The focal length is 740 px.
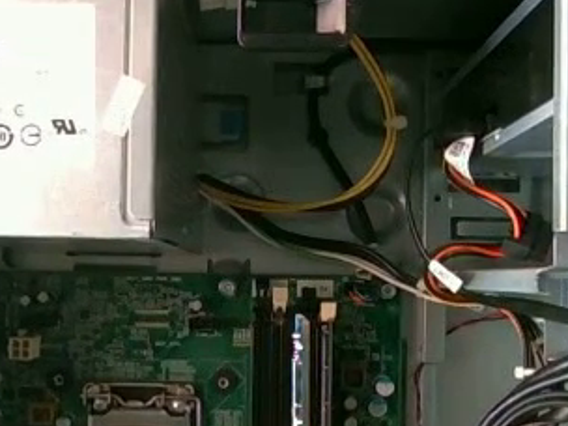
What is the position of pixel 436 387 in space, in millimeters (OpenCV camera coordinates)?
(72, 82, 346)

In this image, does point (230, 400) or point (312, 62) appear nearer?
point (230, 400)

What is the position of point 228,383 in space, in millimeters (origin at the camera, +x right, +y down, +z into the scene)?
(-25, 78, 330)

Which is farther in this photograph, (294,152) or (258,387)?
(294,152)

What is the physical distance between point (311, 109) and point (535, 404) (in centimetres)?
16.4

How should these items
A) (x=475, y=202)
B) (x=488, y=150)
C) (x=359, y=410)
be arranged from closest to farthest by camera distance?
(x=488, y=150), (x=359, y=410), (x=475, y=202)

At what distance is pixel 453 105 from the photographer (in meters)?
0.327

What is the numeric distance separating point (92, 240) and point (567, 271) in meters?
0.129

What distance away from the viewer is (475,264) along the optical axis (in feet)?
0.903

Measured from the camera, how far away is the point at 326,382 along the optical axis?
12.34 inches

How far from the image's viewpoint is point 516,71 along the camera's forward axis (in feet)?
0.812

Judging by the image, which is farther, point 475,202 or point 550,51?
point 475,202

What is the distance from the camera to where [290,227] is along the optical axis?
1.123ft

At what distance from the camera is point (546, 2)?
0.727ft

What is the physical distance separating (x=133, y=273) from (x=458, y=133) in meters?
0.154

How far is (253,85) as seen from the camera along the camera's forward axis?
35.4cm

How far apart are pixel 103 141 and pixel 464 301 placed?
178 millimetres

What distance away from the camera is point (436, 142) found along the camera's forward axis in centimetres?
34.1

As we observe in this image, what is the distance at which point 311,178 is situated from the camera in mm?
350

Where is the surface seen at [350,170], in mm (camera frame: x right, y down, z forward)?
(31, -19, 351)

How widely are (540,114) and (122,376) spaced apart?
8.24 inches

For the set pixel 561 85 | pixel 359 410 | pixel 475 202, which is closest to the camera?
pixel 561 85

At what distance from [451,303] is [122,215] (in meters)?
0.171
